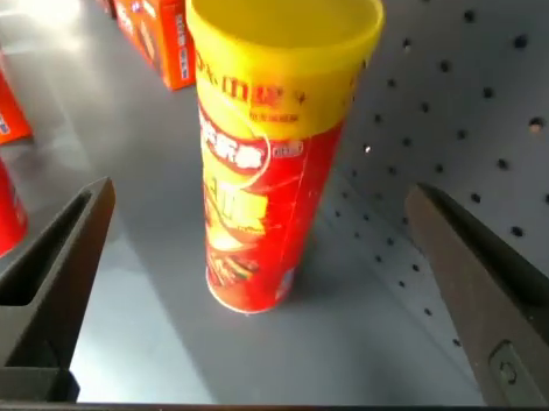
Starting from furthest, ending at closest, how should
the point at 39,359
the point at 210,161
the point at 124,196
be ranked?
the point at 124,196, the point at 210,161, the point at 39,359

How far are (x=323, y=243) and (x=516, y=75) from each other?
0.194m

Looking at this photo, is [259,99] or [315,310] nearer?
[259,99]

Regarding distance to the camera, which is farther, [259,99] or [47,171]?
[47,171]

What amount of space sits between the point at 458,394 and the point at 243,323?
0.157 meters

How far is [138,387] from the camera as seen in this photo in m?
0.247

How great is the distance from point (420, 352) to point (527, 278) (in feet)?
0.749

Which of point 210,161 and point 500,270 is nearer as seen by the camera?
point 500,270

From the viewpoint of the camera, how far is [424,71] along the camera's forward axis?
206mm

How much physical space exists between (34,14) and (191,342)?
1.715 ft

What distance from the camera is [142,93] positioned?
1.399 ft

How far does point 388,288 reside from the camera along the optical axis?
0.315 meters

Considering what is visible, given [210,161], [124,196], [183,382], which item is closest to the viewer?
[210,161]

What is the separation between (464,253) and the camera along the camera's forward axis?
96 millimetres

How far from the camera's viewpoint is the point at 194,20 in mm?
125

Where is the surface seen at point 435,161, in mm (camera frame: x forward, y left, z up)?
(225, -90, 25)

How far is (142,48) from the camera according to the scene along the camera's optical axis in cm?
45.8

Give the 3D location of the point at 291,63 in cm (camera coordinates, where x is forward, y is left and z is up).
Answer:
(12.0, -0.5, 4.5)

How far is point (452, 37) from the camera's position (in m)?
0.187

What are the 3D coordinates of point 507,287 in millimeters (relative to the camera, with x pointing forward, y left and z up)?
(85, -49, -17)

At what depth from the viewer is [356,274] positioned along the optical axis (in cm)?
32.1

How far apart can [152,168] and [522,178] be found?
0.291 meters
